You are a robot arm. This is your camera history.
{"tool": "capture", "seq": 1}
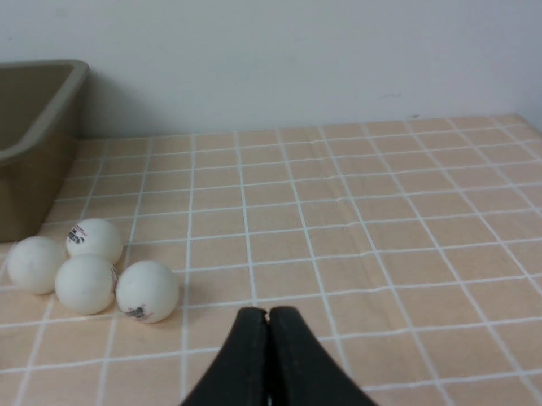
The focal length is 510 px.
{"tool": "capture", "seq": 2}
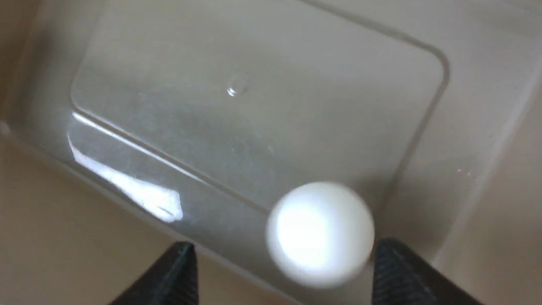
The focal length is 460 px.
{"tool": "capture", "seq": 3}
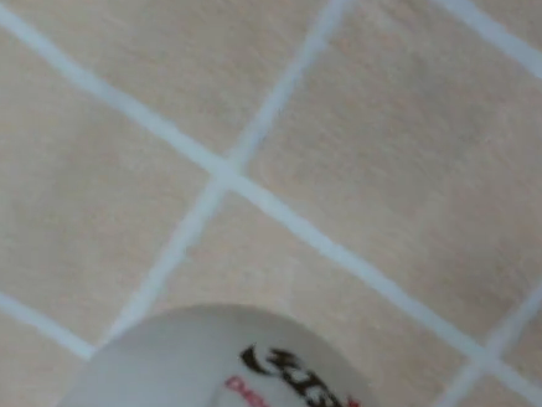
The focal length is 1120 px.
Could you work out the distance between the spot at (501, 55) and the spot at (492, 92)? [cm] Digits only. 0.5
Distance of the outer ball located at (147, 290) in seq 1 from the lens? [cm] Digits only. 31.5
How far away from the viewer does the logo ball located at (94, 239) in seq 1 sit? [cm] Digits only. 36.2
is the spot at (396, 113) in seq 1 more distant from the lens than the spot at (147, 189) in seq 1 yes
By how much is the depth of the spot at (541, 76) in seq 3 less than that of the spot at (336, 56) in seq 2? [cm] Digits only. 5.2
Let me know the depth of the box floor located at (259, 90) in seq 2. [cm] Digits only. 22.6
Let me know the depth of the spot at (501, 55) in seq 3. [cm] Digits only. 16.3
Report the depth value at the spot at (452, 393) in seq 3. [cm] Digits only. 18.1
